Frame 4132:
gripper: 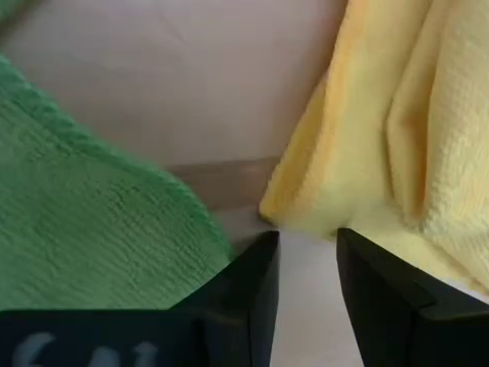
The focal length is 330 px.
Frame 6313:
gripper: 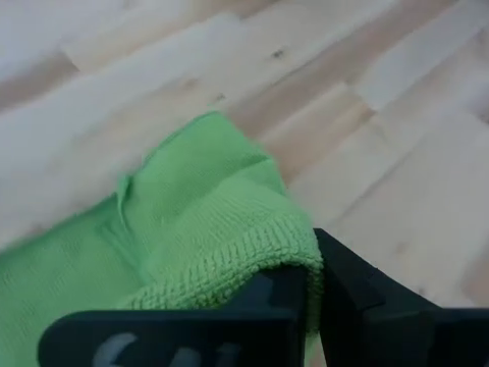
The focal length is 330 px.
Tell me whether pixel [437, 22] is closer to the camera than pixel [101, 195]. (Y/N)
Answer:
N
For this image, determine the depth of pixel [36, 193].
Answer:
Roughly 23.4 centimetres.
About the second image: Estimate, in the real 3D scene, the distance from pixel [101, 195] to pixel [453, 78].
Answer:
Looks like 33.7 centimetres.
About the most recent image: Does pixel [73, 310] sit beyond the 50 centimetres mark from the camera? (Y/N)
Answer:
N
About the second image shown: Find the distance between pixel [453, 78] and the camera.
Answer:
31.2 centimetres.
